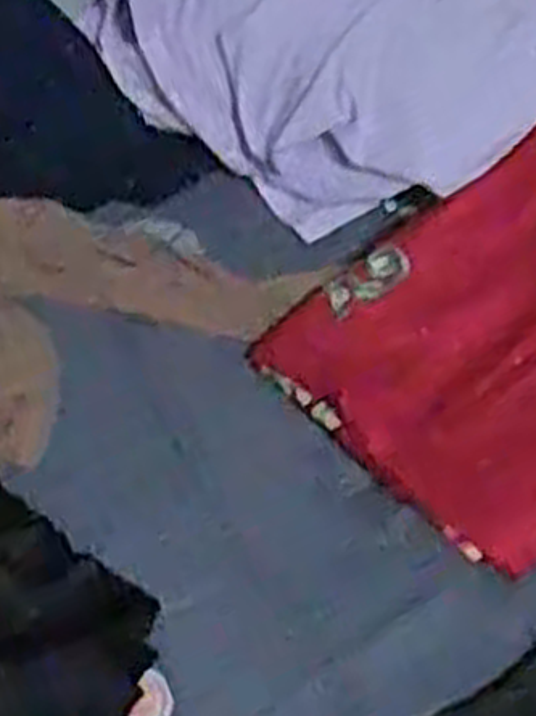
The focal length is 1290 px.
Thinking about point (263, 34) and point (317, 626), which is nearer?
point (317, 626)

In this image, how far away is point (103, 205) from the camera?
0.776m

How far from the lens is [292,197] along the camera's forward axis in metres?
0.773

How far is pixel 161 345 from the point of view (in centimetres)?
72.1

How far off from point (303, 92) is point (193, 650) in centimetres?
30.9

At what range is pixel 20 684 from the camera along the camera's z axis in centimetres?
62.6

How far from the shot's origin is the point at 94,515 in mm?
672

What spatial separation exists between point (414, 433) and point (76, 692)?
211mm

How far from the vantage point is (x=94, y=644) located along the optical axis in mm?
632

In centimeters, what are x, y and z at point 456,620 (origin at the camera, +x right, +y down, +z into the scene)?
(9.1, 12.4, 63.7)

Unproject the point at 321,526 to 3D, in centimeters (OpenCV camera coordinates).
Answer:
(2.7, 8.5, 67.3)

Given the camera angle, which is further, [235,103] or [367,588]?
[235,103]

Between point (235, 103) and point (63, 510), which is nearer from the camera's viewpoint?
point (63, 510)

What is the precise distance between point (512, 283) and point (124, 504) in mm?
246

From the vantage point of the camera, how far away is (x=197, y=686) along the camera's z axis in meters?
0.626

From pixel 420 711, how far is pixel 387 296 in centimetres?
22.2

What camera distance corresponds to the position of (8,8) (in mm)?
806

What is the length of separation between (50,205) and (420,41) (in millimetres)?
241

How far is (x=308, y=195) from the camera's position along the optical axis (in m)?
0.760

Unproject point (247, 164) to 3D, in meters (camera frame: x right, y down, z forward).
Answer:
(-0.013, -0.117, 0.773)

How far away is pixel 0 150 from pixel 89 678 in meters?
0.319
